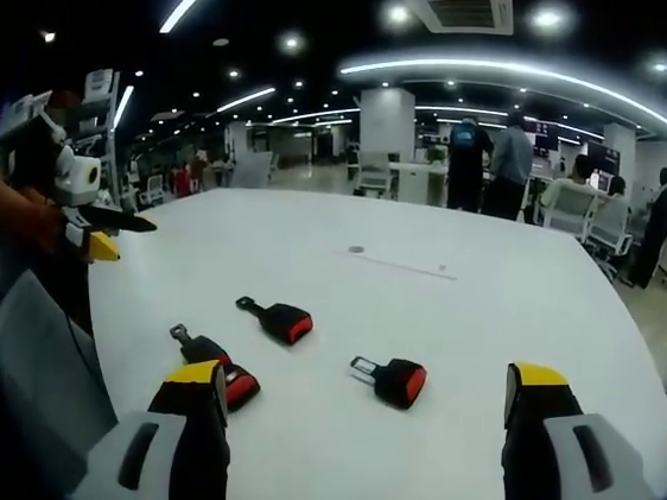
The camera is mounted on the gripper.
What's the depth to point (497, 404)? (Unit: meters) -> Close to 0.211 m.
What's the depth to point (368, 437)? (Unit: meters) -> Close to 0.203 m.
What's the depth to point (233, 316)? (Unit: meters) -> Close to 0.408 m.
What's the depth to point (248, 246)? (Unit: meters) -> Close to 0.710 m.
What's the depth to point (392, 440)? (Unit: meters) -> Close to 0.197 m.
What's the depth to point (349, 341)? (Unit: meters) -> Close to 0.348 m.
